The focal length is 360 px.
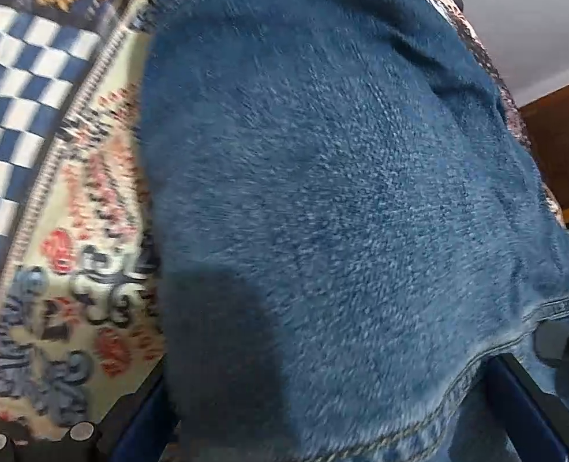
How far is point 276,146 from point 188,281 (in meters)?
0.04

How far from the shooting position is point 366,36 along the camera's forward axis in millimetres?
93

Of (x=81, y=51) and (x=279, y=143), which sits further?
(x=81, y=51)

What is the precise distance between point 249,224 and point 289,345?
0.089 feet

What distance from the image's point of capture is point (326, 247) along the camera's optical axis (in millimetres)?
74

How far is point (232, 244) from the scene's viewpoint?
0.08m

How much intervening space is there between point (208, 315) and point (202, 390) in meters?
0.02

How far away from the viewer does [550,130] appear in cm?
158.2

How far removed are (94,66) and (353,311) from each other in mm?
152

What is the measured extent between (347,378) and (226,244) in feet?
0.13

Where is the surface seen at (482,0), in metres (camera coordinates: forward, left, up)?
(1.180, -0.843, 1.089)

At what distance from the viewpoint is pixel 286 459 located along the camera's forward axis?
2.47 inches

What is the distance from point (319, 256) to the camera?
0.242 ft

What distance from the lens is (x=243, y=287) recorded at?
7.4cm

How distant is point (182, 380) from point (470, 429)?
8.2 cm

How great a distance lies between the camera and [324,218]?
0.246 ft

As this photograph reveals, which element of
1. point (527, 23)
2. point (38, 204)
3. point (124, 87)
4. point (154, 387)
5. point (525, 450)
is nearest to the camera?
point (525, 450)

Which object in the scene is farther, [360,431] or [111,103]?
[111,103]

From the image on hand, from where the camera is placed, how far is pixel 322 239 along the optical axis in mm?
74

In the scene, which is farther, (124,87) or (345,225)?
(124,87)

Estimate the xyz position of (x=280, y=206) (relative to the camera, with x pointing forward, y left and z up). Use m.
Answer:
(0.077, 0.001, 0.005)

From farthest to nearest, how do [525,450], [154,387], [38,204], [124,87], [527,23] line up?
[527,23], [124,87], [38,204], [154,387], [525,450]

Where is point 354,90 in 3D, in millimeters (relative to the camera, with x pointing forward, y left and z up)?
(83, -16, 35)
